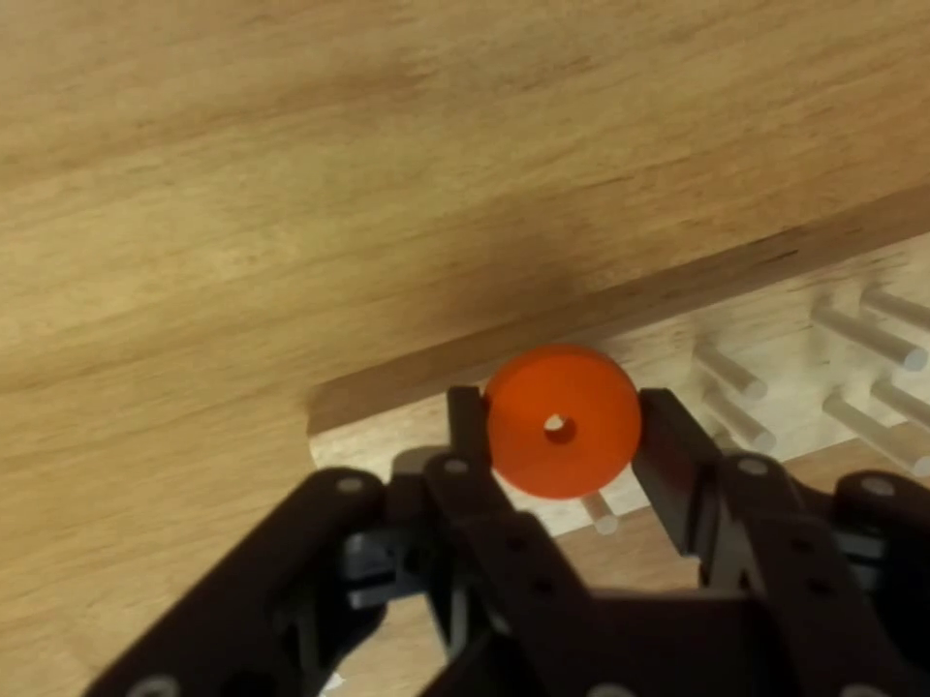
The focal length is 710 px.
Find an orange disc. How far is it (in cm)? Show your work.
Pixel: (563, 388)
Opposite edges: (537, 498), (584, 347)
Apparent span = √((584 − 537)² + (498 − 347)²) = 158 px
Real span ≈ 3.5 cm
Depth = focal length × real span ÷ apparent span = 710 × 3.5 ÷ 158 = 15.7 cm
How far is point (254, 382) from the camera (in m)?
0.190
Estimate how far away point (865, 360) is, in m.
0.194
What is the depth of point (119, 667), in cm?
8.2
